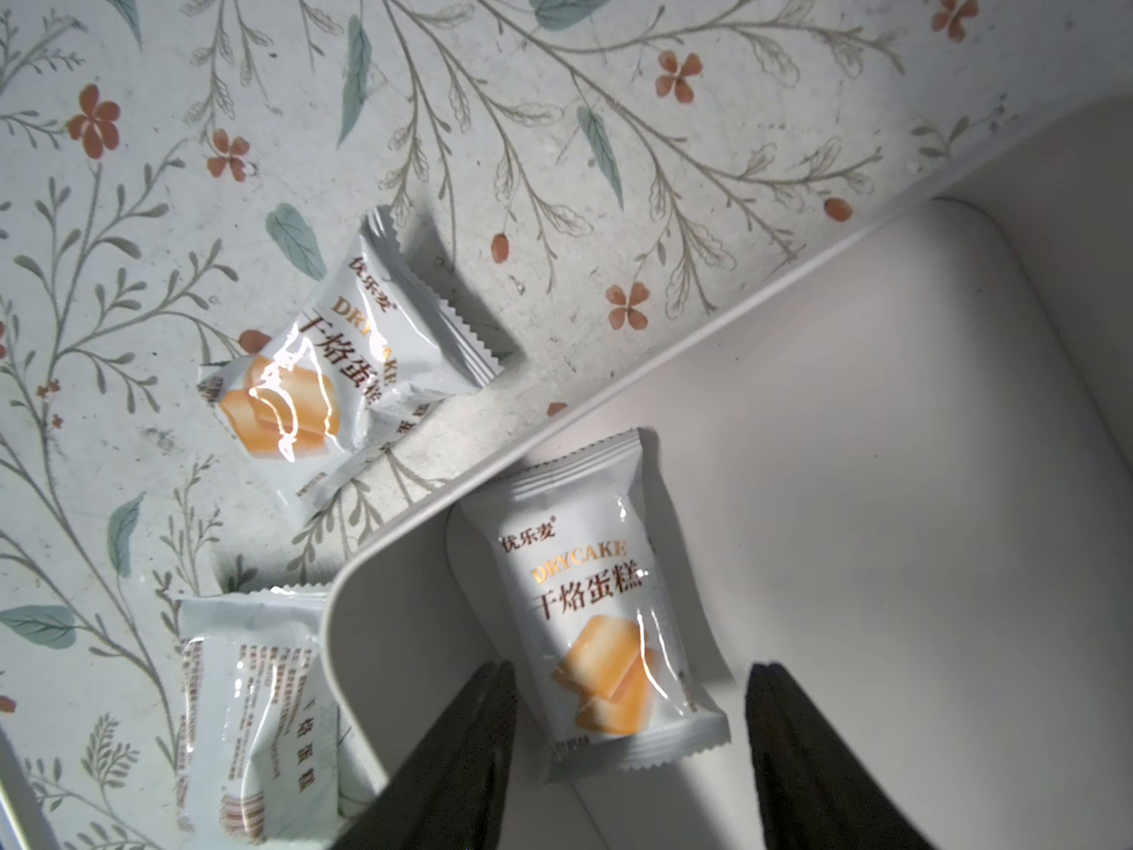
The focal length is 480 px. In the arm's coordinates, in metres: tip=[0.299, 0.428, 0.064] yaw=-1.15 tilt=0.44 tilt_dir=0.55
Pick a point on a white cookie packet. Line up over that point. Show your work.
White cookie packet: pixel (375, 352)
Where the gripper would land: (646, 613)
Gap right in the image: about -0.078 m
Gap up in the image: about 0.067 m
Image right, in the arm's axes = (cos(yaw), sin(yaw)) = (cos(-1.15), sin(-1.15)) = (0.408, -0.913)
Image up, in the arm's axes = (-sin(yaw), cos(yaw)) = (0.913, 0.408)
Move = gap right * image right + gap up * image up = -0.078 * (0.408, -0.913) + 0.067 * (0.913, 0.408) = (0.029, 0.099) m
New position = tip + move = (0.299, 0.428) + (0.029, 0.099) = (0.328, 0.527) m
Length of the move = sqrt(0.029^2 + 0.099^2) = 0.103 m
Lined up before the move (within 0.02 m)? 0.103 >= 0.02, so no
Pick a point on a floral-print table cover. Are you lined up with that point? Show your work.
Floral-print table cover: pixel (611, 157)
Where the gripper would land: (646, 613)
Gap right in the image: about -0.012 m
Gap up in the image: about 0.120 m
Image right, in the arm's axes = (cos(yaw), sin(yaw)) = (cos(-1.15), sin(-1.15)) = (0.408, -0.913)
Image up, in the arm's axes = (-sin(yaw), cos(yaw)) = (0.913, 0.408)
Move = gap right * image right + gap up * image up = -0.012 * (0.408, -0.913) + 0.120 * (0.913, 0.408) = (0.105, 0.060) m
New position = tip + move = (0.299, 0.428) + (0.105, 0.060) = (0.404, 0.488) m
Length of the move = sqrt(0.105^2 + 0.060^2) = 0.121 m
Lined up (within 0.02 m)? 0.121 >= 0.02, so no
